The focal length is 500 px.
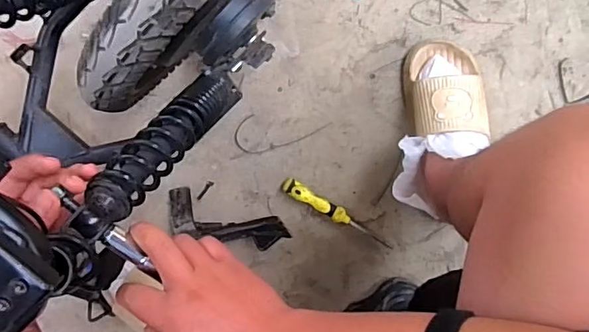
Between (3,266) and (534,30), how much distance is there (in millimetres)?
822

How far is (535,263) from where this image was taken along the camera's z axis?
0.315 meters

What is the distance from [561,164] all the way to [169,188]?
71.2 centimetres

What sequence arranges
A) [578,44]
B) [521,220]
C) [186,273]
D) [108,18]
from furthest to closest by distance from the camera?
[578,44]
[108,18]
[186,273]
[521,220]

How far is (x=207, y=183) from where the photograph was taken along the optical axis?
896 mm

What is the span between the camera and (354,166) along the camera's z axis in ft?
2.823

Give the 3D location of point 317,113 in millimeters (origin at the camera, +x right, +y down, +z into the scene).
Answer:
(40, -90, 856)

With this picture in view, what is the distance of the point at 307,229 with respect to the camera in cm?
88.2

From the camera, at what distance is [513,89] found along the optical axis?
2.718ft

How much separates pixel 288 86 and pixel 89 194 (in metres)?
0.500

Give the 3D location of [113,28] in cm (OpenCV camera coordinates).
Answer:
(-17.2, -13.1, 47.0)

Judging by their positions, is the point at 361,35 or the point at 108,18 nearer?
the point at 108,18

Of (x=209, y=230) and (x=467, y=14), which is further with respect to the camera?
(x=209, y=230)

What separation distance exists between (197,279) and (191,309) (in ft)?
0.077

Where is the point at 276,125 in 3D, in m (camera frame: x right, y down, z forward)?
(-0.032, -0.071, 0.864)

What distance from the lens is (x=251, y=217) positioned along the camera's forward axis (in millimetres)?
895

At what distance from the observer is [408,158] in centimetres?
74.4

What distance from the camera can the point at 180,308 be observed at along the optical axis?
0.376 meters

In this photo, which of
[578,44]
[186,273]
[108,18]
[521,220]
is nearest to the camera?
[521,220]

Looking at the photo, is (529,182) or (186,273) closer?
(529,182)

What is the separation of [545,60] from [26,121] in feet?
2.573

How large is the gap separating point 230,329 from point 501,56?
0.669 metres

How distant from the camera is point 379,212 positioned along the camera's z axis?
34.07 inches
